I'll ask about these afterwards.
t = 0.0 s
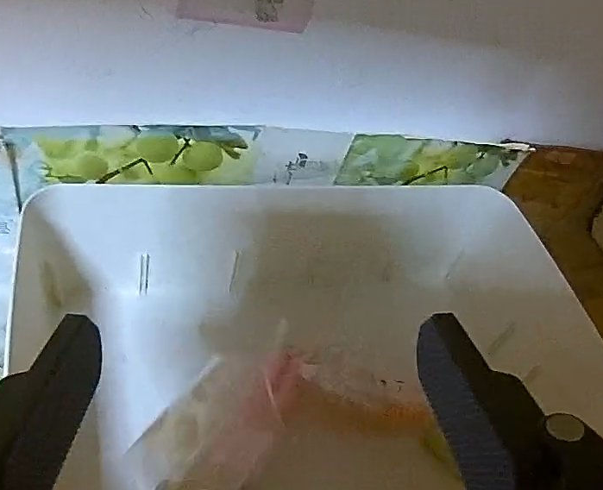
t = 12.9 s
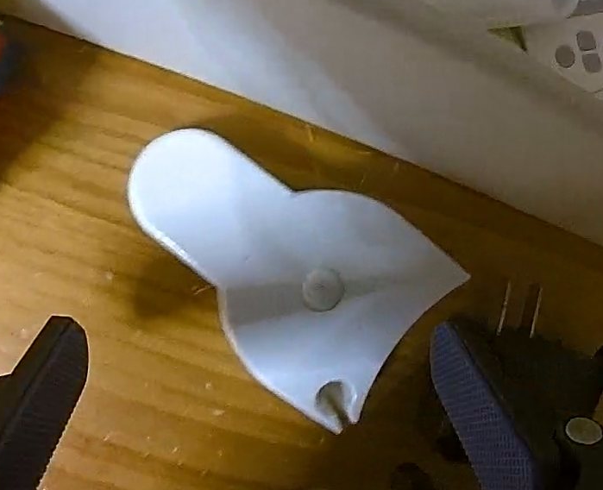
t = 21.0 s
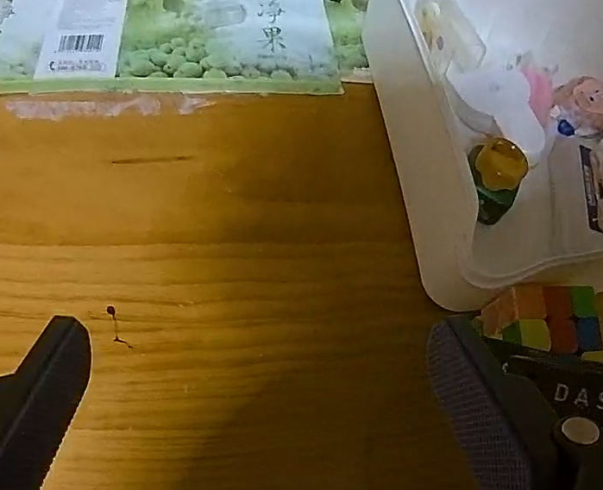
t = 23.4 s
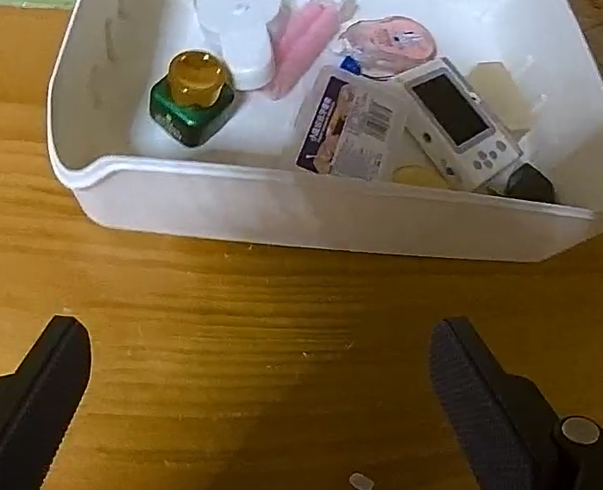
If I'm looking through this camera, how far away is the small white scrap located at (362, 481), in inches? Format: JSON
{"answer_in": 9.9}
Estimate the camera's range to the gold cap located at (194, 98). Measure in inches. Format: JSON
{"answer_in": 10.4}
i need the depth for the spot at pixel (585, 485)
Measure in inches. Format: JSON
{"answer_in": 2.6}
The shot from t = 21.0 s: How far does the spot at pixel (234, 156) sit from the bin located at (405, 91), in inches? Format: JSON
{"answer_in": 4.3}
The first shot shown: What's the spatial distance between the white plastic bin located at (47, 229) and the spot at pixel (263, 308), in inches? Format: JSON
{"answer_in": 5.8}
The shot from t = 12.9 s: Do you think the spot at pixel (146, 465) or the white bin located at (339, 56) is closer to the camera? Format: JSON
{"answer": "white bin located at (339, 56)"}
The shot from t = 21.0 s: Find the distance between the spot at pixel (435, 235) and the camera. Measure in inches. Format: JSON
{"answer_in": 10.6}
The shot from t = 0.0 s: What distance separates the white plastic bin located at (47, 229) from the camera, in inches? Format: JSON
{"answer_in": 10.3}
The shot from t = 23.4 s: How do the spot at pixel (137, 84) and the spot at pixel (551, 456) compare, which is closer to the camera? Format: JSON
{"answer": "spot at pixel (551, 456)"}
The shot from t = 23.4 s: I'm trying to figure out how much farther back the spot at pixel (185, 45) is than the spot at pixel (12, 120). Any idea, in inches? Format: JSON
{"answer_in": 1.9}
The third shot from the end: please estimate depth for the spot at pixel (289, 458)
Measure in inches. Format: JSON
{"answer_in": 5.7}
